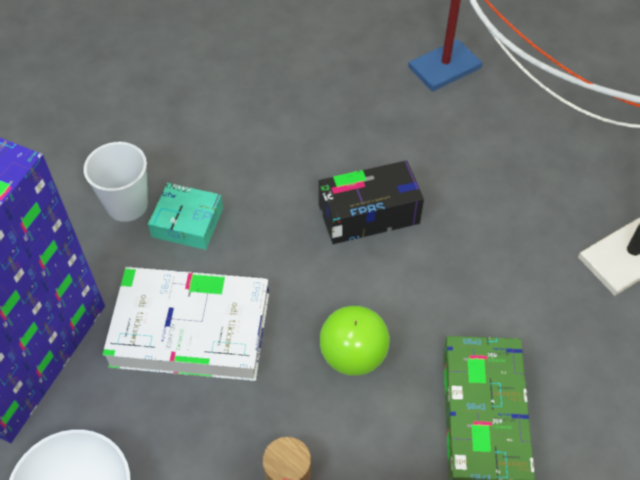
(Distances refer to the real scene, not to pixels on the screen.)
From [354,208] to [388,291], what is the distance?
0.11m

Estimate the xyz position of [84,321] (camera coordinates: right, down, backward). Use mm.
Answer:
(-285, 98, -1055)

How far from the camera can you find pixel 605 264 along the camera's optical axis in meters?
1.11

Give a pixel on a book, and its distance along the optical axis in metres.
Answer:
(188, 323), 1.043 metres

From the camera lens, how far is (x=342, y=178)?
3.725ft

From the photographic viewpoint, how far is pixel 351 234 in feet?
3.73

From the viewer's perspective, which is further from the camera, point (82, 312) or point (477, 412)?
point (82, 312)

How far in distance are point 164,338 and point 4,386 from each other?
0.611ft

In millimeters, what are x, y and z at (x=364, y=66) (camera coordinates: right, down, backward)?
(68, -264, -1328)

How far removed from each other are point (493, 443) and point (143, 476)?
38.9 centimetres

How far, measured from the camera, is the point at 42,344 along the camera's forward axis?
0.98 metres

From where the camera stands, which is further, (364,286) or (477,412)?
(364,286)

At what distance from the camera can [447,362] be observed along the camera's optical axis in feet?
3.33

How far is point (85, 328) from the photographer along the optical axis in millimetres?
1064

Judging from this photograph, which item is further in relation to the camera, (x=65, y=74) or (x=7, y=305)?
(x=65, y=74)

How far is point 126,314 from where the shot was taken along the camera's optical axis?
1050 mm

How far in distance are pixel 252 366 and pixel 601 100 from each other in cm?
66.7

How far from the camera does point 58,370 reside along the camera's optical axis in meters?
1.04
